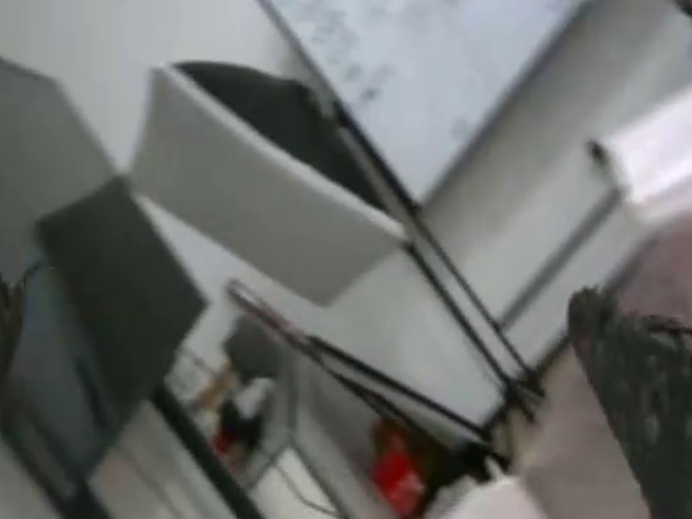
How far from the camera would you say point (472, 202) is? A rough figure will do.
3.0 m

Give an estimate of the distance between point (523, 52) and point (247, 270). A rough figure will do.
1.3 m

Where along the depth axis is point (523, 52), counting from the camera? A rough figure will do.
2.8 m

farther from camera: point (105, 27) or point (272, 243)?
point (105, 27)

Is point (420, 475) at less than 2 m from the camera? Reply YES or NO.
NO

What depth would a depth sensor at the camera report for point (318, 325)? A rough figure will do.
3.0 m

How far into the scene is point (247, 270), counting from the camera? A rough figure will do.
2.9 m

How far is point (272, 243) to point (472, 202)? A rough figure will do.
1.4 m

